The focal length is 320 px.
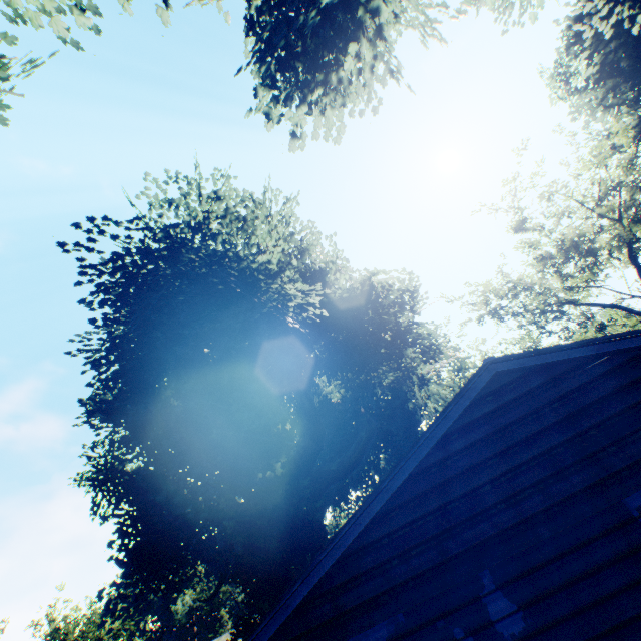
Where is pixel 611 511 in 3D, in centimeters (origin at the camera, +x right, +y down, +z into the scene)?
(377, 247, 415)

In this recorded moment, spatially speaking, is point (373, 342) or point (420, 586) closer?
point (420, 586)

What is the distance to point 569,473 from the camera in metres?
4.50

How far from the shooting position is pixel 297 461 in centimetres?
1883

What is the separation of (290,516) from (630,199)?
3118 centimetres

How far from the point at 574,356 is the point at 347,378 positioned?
13027 mm

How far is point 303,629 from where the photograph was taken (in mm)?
4582

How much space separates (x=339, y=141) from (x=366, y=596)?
1159cm

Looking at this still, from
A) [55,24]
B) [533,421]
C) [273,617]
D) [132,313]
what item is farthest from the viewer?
[132,313]

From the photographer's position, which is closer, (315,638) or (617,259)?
(315,638)

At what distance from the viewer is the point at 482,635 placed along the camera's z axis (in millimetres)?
3959

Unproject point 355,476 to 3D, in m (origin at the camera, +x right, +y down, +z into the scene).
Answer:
(2.61, 11.78, 24.23)

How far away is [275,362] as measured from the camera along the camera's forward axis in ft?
61.3

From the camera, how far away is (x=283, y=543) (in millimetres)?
16500

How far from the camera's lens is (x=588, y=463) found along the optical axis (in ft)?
14.7

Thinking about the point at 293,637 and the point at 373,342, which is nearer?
the point at 293,637

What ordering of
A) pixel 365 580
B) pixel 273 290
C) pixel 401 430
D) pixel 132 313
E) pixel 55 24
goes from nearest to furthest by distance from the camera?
pixel 365 580 → pixel 55 24 → pixel 273 290 → pixel 132 313 → pixel 401 430

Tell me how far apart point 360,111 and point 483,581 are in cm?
1279

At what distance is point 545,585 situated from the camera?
4.00 metres

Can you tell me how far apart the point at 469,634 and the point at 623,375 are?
13.9 feet

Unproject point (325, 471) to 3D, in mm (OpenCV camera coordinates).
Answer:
(280, 9377, 19938)

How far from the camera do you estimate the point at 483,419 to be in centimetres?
523

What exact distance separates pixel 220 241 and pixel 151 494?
18.0m
